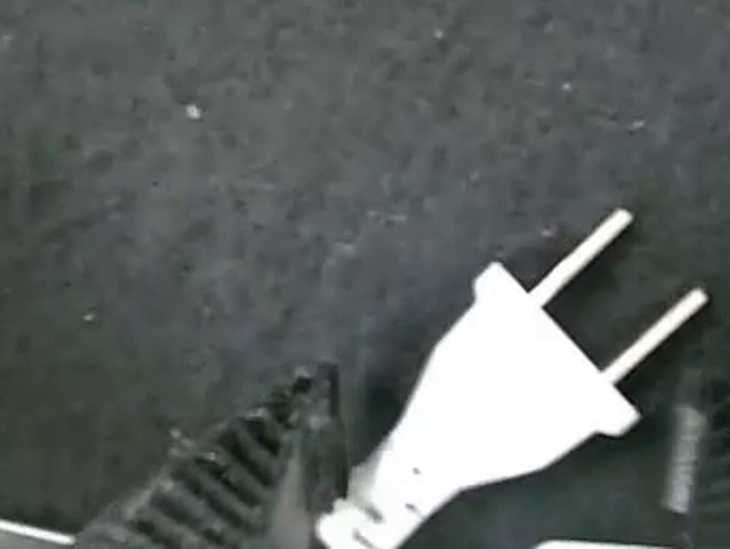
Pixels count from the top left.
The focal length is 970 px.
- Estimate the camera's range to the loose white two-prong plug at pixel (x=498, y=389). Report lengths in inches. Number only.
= 4.4
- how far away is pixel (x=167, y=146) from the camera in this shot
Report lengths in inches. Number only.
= 4.9
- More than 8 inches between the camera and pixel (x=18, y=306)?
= No.
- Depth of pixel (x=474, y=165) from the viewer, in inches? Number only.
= 4.5
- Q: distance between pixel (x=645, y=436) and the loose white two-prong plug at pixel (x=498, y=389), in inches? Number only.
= 0.8
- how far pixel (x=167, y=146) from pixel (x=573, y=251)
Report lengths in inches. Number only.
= 2.1
